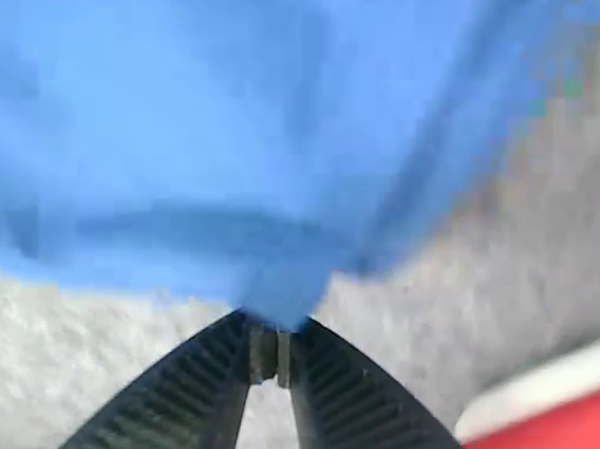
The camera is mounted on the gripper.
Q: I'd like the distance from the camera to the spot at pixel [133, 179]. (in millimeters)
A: 136 millimeters
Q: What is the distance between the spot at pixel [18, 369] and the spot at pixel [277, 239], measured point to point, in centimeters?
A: 14.0 centimeters
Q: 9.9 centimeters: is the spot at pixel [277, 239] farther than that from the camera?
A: yes
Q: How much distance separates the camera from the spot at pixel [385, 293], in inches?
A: 6.3 inches
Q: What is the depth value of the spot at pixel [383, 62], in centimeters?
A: 10.9 centimeters
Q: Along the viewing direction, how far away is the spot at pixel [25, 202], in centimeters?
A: 14.6 centimeters
